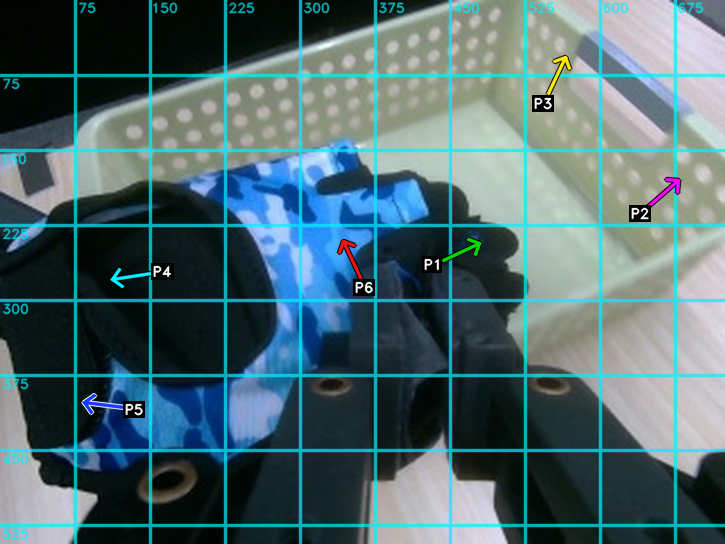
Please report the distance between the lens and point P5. ~10.6 cm.
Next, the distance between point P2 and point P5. ~28.8 cm.
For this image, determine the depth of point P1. ~12.0 cm.
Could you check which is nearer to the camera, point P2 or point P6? Point P6.
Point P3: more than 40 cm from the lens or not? No.
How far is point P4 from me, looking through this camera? ~11.8 cm.
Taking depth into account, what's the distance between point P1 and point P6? ~3.3 cm.
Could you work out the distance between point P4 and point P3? ~30.0 cm.
